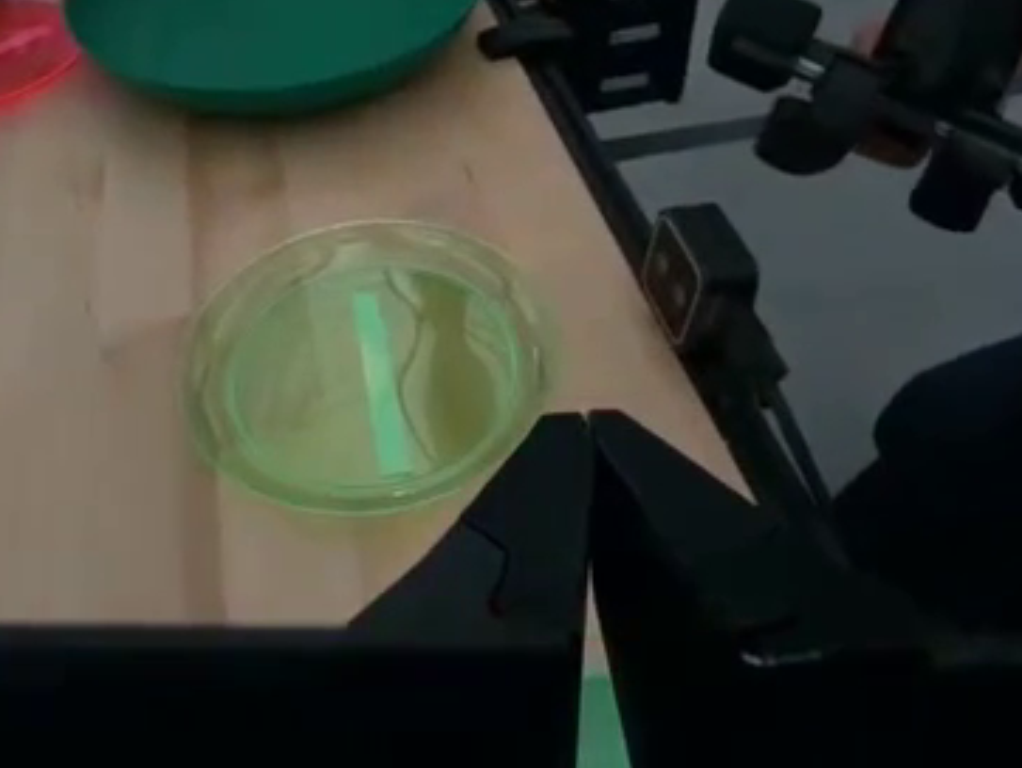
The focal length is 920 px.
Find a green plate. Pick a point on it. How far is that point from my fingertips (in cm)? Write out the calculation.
Where the fingertips would meet: pixel (597, 460), depth ≈ 11.0 cm
Green plate: pixel (269, 4), depth ≈ 61.7 cm
Ahead = object depth - fingertip depth = 61.7 - 11.0 = 50.7 cm
Right of the fingertips ≈ -17.5 cm
Down from the fingertips ≈ -22.0 cm
Total distance = √(ahead² + right² + down²) = √(50.7² + (-17.5)² + (-22.0)²) = 58.0 cm
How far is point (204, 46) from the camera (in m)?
0.576
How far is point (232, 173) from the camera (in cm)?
49.7
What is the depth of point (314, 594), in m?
0.330
